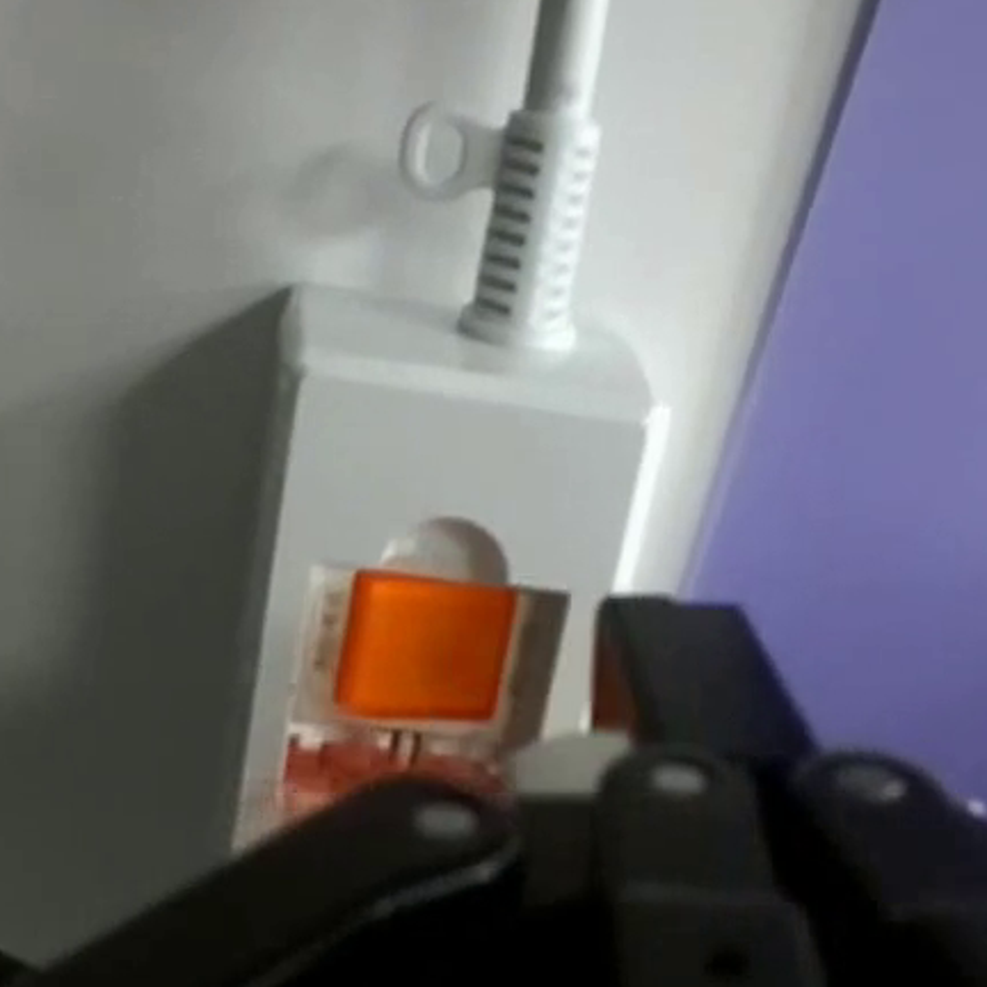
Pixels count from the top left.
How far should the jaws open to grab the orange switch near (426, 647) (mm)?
Somewhere near 22mm.
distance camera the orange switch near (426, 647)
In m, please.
Approximately 0.22m.
